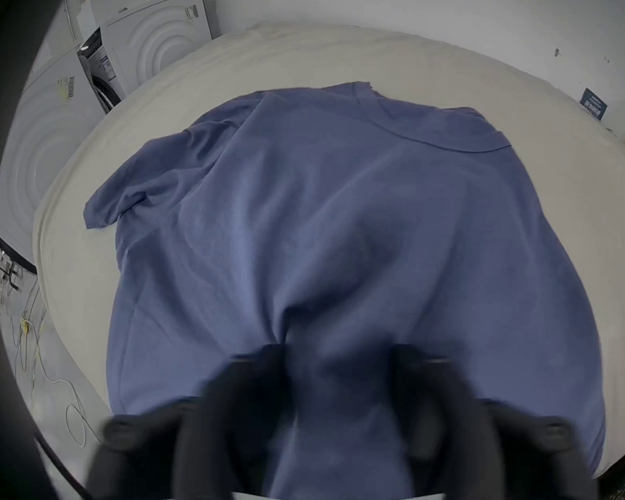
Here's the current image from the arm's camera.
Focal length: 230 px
From the viewpoint of this photo, the spot at pixel (335,87) is 22.4 centimeters away.
From the viewpoint of this photo, the spot at pixel (447,405) is 6.0 centimeters away.
From the viewpoint of this photo, the spot at pixel (276,159) is 16.6 centimeters away.
From the viewpoint of this photo, the spot at pixel (511,152) is 14.8 centimeters away.
From the viewpoint of this photo, the spot at pixel (161,152) is 17.9 centimeters away.
